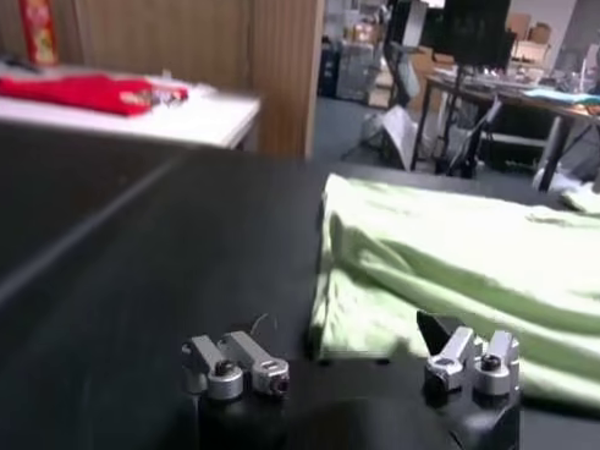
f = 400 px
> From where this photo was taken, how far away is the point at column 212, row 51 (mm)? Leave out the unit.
1299
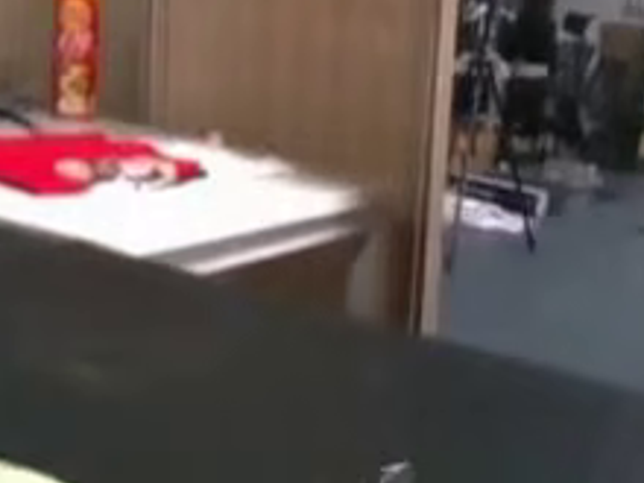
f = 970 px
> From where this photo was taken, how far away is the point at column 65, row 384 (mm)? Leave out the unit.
601
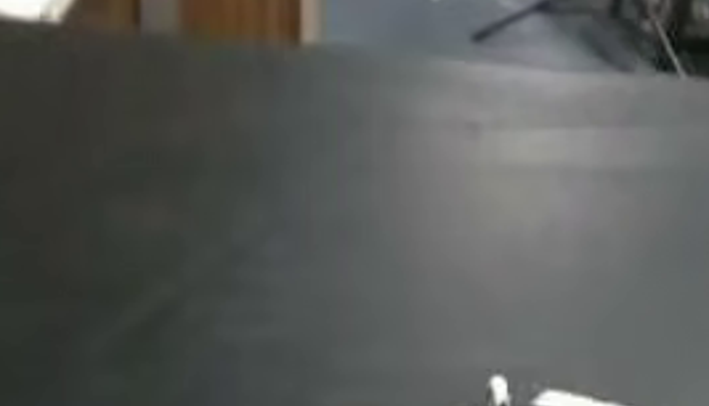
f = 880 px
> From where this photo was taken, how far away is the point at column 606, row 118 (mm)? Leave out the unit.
389
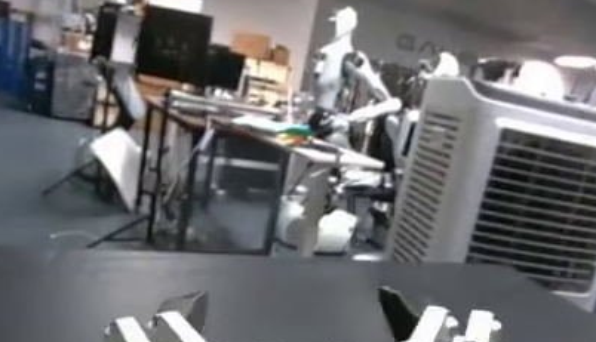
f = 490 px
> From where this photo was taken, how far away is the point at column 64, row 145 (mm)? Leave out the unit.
4579
